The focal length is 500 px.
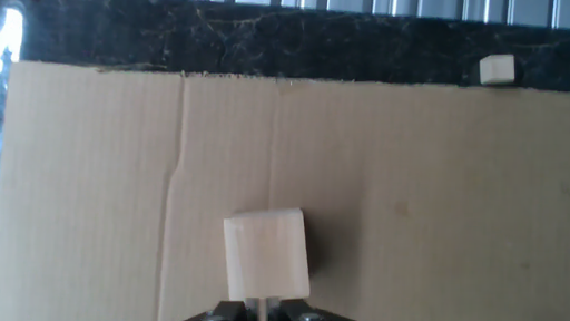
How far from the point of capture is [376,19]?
0.436m

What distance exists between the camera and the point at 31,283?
414 mm

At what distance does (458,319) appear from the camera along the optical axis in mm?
420

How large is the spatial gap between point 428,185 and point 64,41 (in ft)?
1.091

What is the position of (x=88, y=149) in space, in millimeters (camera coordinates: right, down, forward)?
(-165, -9, 420)

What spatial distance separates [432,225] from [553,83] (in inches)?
6.27

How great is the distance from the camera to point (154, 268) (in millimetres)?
416

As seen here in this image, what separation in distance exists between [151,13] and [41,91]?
0.375 ft

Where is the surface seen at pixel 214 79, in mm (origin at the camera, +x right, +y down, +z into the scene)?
(-60, -69, 428)

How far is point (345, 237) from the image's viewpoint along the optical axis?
0.420m

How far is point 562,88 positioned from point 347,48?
0.605 feet

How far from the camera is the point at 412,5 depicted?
440 millimetres

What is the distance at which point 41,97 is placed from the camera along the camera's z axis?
1.387 ft

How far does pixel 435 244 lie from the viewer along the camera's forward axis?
42.2cm

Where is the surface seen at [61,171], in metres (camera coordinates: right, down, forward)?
(-0.187, 0.009, 0.418)

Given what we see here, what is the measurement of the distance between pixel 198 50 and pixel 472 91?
235 mm

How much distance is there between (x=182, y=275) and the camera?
1.367 ft

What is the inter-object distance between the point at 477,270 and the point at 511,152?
10.3 centimetres
